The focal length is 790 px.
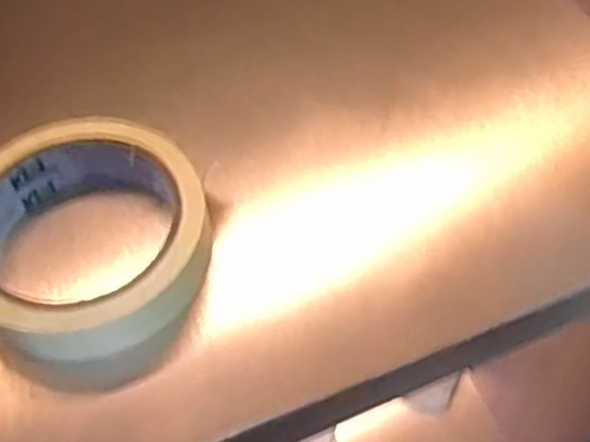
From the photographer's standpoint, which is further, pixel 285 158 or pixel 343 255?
pixel 343 255

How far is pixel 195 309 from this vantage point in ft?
1.090

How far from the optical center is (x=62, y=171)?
1.165ft

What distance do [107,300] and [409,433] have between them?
506 mm

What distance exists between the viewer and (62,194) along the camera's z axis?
36.1 cm

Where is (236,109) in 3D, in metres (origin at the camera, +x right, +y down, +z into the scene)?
(-0.047, -0.091, 0.648)

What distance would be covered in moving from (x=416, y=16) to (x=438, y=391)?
0.370 metres

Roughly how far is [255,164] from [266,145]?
2.2cm

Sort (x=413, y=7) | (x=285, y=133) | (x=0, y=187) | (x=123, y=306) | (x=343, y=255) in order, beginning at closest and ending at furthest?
(x=123, y=306)
(x=0, y=187)
(x=413, y=7)
(x=285, y=133)
(x=343, y=255)

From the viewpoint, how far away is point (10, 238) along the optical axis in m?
0.339

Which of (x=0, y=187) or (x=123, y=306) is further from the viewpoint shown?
(x=0, y=187)

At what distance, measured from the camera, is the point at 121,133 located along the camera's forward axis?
1.111 feet

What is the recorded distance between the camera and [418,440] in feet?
2.424

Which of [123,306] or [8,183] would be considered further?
[8,183]

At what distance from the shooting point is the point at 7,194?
0.335 meters

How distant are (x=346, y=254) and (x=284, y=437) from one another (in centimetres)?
60.0

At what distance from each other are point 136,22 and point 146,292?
0.353 meters

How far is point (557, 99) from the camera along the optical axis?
63.7 cm

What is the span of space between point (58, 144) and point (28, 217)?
0.112 ft

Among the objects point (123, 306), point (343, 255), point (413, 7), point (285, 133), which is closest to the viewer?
point (123, 306)

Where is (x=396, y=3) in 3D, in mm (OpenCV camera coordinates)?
(76, -163, 585)

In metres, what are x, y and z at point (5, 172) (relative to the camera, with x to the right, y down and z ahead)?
(-0.117, -0.020, 0.332)

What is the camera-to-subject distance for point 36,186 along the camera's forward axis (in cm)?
34.6
